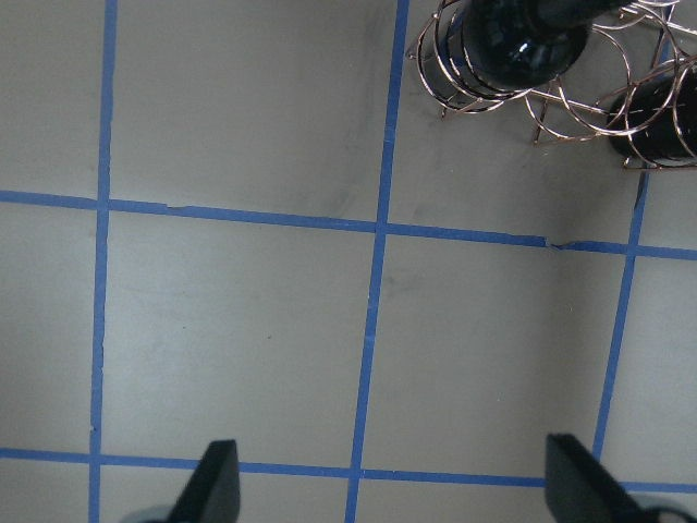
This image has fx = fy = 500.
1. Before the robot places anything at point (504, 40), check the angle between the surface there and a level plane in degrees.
49
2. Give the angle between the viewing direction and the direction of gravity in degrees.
9
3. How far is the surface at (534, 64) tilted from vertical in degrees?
44
